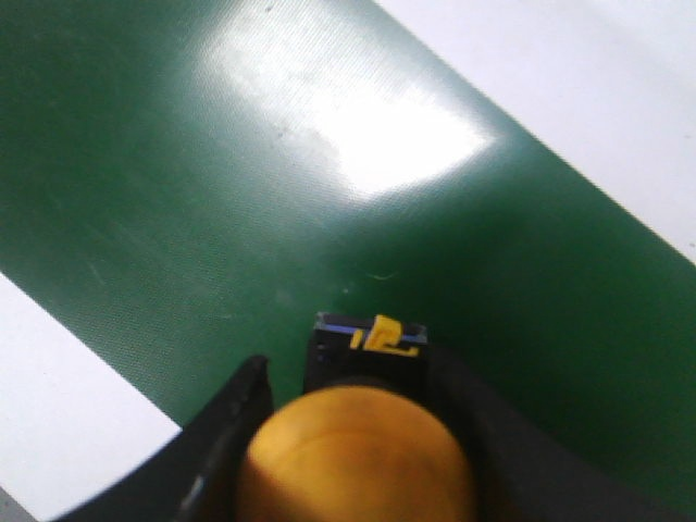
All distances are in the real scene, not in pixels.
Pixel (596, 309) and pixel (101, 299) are 16.3 centimeters apart.
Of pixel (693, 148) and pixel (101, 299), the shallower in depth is pixel (101, 299).
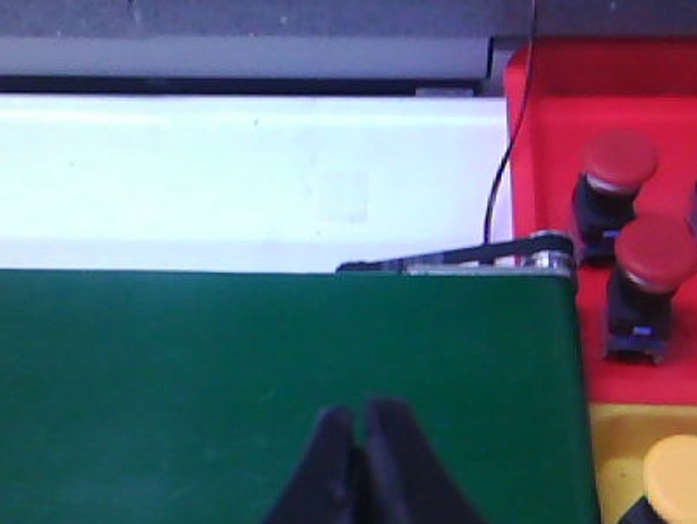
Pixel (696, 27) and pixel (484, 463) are 30.6 centimeters apart.
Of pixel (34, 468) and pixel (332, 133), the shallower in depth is pixel (34, 468).
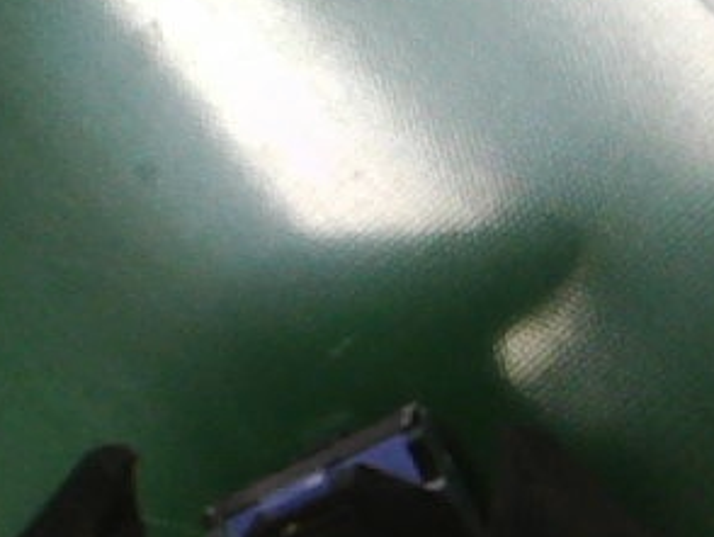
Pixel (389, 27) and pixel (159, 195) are 4.0 centimeters apart.
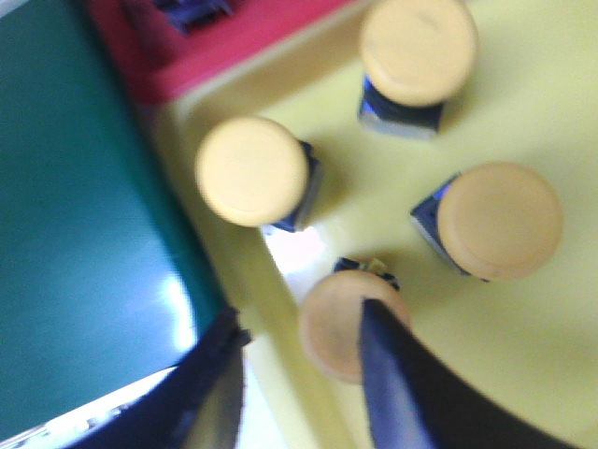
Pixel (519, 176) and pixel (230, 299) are 12.0 centimeters apart.
